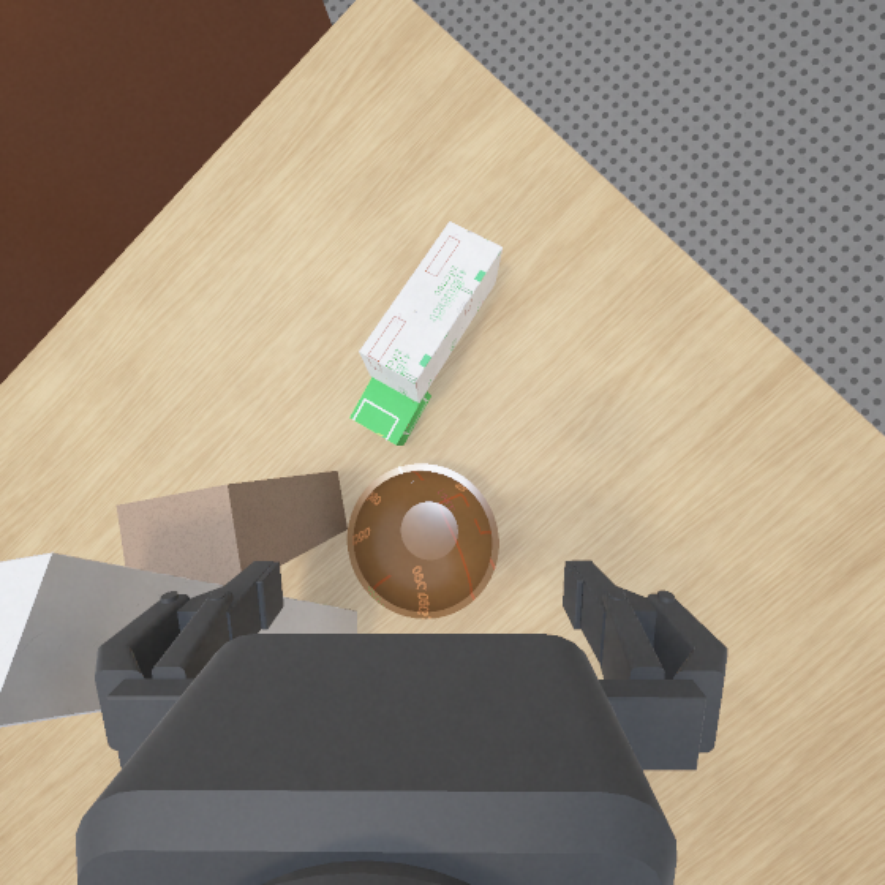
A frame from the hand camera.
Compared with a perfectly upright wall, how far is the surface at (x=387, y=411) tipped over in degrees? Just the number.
90
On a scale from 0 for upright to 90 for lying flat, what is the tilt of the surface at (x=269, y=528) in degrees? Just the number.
0
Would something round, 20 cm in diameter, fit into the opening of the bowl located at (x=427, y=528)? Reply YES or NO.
NO.
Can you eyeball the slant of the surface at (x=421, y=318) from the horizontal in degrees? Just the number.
14
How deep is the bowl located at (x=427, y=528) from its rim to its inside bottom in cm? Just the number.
4
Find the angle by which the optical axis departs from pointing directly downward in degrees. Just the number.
7
